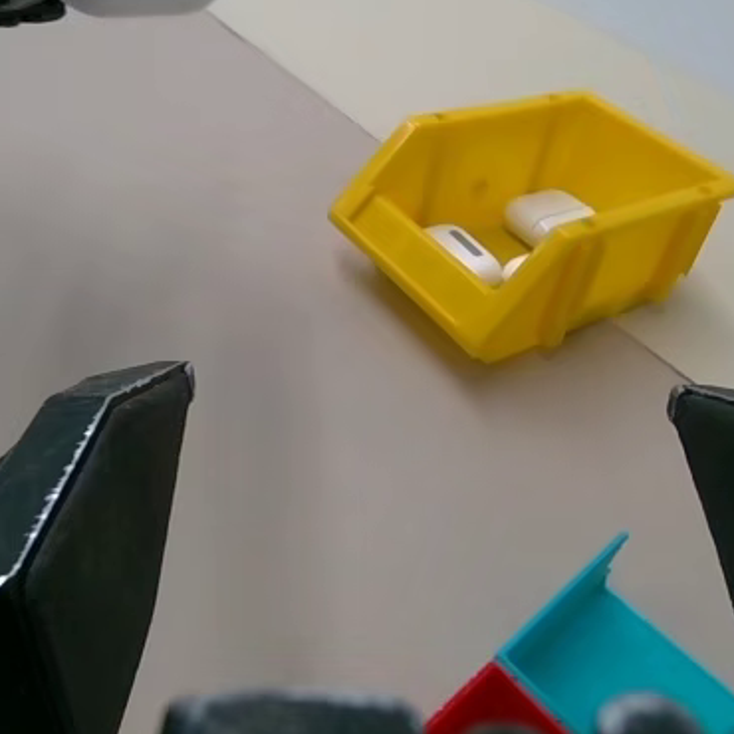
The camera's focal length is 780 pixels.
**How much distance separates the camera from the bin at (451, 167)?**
Approx. 16.3 inches.

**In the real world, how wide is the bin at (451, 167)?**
Approx. 5.5 inches.

